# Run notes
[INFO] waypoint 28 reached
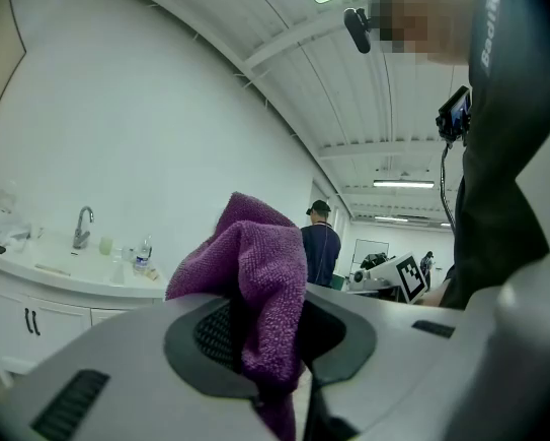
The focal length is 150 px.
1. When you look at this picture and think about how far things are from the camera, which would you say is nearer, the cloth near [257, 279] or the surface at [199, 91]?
the cloth near [257, 279]
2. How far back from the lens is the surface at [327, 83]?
132 centimeters
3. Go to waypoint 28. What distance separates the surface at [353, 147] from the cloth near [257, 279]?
281 centimeters
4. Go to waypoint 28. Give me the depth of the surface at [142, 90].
63 centimeters
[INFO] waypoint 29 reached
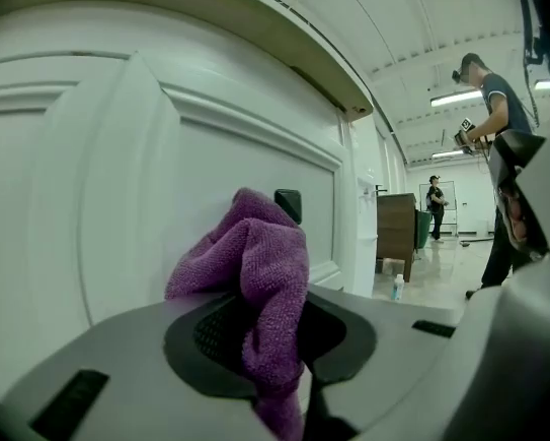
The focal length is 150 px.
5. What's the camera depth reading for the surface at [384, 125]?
273 centimeters
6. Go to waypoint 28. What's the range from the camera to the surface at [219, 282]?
8 centimeters
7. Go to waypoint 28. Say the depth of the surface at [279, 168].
202 centimeters
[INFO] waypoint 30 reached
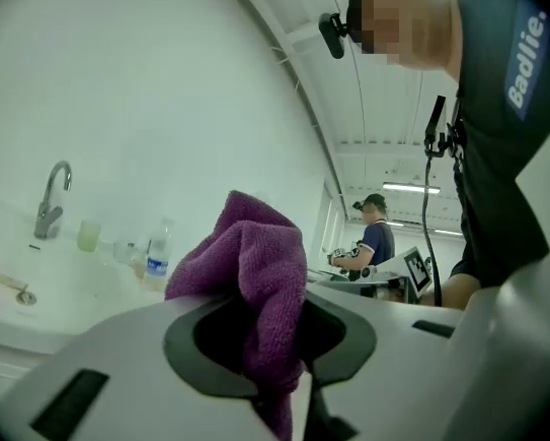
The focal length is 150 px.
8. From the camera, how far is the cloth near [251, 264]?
8 centimeters
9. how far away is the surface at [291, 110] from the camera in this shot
142 centimeters
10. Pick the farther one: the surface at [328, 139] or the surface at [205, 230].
the surface at [328, 139]
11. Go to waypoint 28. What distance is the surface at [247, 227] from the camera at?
8 centimeters
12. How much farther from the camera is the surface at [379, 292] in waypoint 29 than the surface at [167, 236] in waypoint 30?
61 centimeters
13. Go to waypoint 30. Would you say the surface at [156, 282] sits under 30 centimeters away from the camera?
no
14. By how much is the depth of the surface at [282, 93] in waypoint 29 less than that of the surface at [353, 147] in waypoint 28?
208 centimeters
